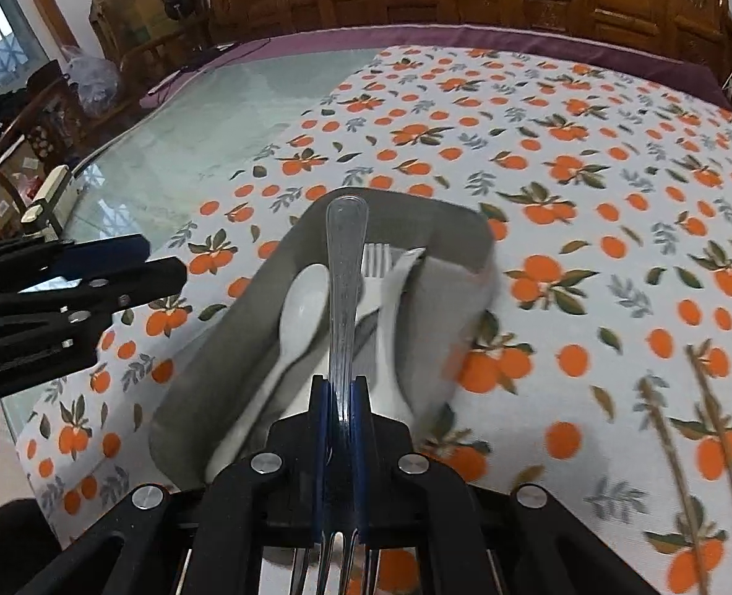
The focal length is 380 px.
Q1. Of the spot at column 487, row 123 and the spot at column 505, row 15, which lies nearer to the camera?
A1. Should be the spot at column 487, row 123.

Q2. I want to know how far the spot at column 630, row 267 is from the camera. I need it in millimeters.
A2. Depth: 227 mm.

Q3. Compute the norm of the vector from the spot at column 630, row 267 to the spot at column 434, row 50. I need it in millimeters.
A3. Somewhere around 490 mm.

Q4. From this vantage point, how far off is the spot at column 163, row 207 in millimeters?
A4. Its depth is about 416 mm.

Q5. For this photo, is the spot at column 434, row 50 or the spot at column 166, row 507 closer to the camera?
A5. Closer: the spot at column 166, row 507

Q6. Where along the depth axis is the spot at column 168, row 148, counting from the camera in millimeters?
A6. Around 538 mm.

